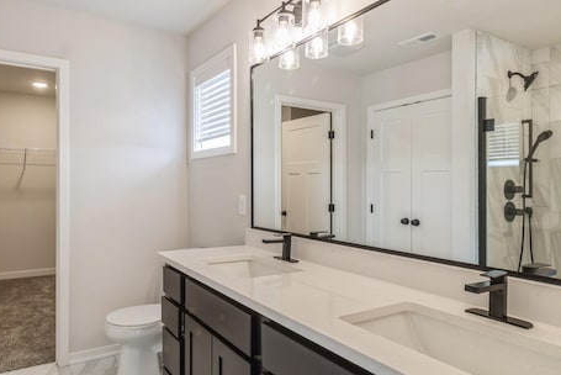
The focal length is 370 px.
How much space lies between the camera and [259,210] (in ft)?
7.47

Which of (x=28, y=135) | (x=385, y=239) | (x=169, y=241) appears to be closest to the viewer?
(x=385, y=239)

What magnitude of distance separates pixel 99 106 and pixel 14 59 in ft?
1.95

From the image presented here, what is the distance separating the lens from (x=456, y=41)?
1.32 m

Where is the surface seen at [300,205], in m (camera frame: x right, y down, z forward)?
(0.10, 0.10, 2.00)

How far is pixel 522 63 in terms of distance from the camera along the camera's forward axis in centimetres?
114

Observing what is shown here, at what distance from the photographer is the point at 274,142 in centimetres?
218

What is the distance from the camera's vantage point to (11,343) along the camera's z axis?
2.72 metres

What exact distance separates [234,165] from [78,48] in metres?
1.45

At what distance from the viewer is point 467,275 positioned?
123 cm

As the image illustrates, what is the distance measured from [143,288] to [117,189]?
808 millimetres

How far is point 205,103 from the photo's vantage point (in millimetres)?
2847

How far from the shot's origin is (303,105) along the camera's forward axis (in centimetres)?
197

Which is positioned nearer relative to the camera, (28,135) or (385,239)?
(385,239)

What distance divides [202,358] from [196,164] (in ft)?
5.67

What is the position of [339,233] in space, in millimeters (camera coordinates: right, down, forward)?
(260, 211, 1722)

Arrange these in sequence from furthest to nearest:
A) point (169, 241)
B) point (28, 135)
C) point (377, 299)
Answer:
point (28, 135), point (169, 241), point (377, 299)

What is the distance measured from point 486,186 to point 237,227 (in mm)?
1582

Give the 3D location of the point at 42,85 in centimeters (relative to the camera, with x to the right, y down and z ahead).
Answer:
(-290, -124, 429)

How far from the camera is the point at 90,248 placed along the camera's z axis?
2619 mm

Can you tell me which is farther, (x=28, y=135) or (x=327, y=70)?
(x=28, y=135)

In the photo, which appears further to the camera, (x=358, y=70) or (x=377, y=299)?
(x=358, y=70)

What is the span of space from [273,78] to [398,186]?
1.04 m
